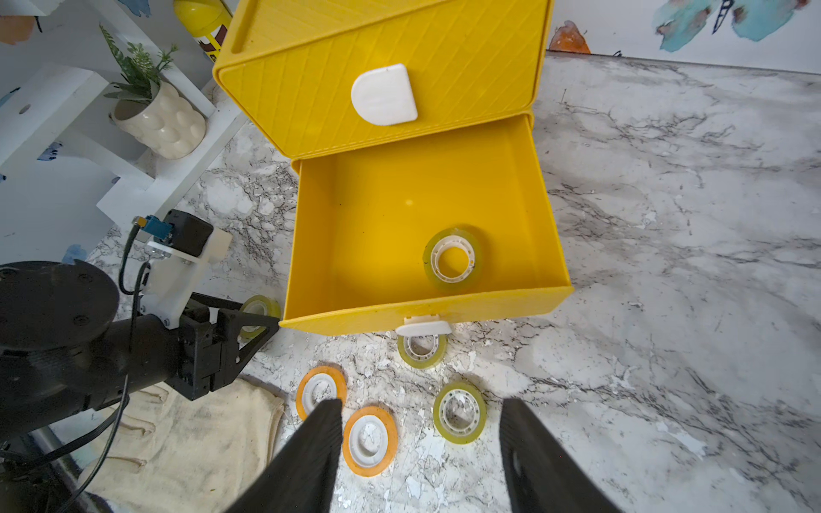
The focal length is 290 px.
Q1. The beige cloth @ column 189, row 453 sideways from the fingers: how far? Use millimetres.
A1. 240 to the left

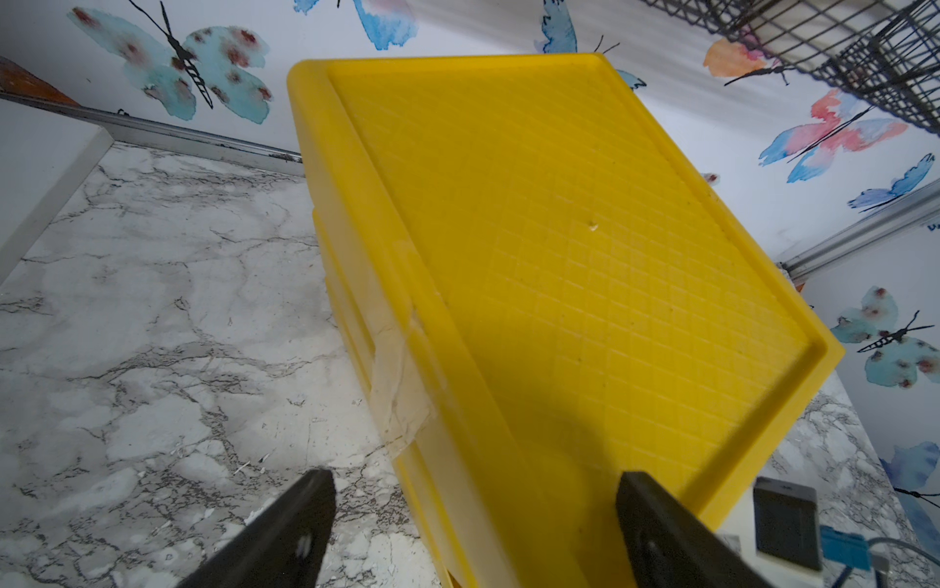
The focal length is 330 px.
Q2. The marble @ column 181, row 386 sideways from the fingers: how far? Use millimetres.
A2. 231 to the left

